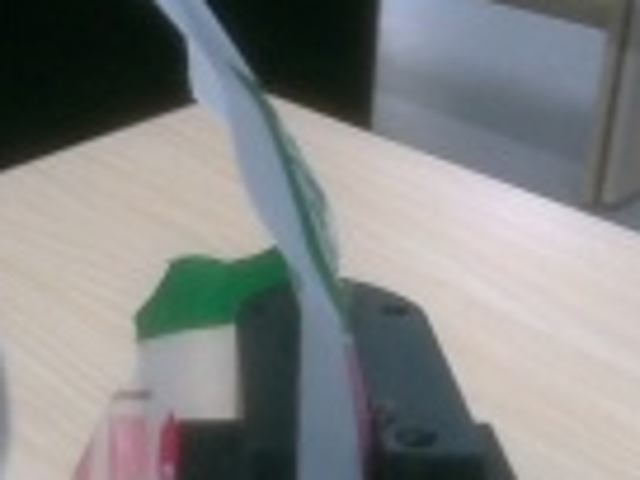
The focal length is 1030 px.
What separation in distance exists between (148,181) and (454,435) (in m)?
0.576

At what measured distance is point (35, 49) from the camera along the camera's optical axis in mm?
1092

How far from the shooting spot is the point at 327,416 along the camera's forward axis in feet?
0.270

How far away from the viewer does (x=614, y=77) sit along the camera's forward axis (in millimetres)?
1832

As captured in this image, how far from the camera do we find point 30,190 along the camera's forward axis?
0.632 meters

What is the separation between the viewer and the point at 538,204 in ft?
2.056

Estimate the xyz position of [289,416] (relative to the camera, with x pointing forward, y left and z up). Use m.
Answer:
(0.084, 0.003, -0.015)

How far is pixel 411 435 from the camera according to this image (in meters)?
0.082

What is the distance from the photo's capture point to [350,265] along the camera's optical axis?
561mm

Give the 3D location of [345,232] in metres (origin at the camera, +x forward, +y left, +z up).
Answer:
(0.592, -0.013, 0.003)

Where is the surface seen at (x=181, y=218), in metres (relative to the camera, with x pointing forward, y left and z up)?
(0.602, 0.083, 0.012)

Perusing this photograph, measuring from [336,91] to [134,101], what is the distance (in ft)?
1.258

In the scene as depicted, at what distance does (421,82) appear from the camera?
249.2cm

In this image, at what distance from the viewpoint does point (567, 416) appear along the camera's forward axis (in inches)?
17.82

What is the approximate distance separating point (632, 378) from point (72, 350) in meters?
0.262

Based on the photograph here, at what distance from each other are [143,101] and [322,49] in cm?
32.3
